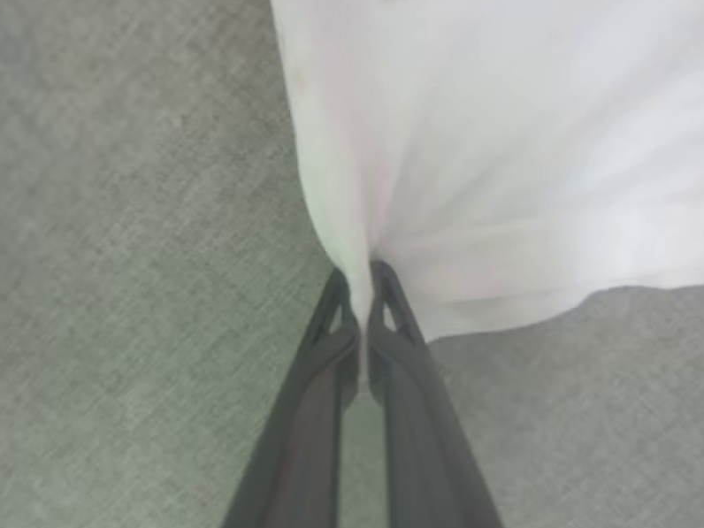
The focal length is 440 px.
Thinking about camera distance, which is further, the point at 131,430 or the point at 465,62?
the point at 131,430

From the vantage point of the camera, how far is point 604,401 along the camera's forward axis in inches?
4.29

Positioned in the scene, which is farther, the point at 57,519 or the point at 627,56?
the point at 57,519

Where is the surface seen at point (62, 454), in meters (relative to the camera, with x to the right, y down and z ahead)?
(-0.080, 0.052, 0.123)

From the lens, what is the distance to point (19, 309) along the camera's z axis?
11.2cm

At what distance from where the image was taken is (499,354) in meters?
0.106

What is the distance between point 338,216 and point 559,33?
0.197 ft

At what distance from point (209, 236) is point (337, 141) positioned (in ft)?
0.122

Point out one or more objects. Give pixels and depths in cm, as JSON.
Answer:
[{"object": "garment", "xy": [523, 118], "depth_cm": 9.0}]

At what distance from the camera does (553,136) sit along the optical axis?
90 mm

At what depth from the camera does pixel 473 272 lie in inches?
3.98

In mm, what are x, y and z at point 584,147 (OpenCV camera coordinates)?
(51, -26, 91)

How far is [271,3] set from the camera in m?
0.087

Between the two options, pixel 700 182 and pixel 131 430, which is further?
pixel 131 430

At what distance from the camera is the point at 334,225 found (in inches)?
3.76

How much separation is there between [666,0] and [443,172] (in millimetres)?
57

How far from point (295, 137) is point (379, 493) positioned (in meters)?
0.095

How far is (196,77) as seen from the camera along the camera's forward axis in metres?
0.093
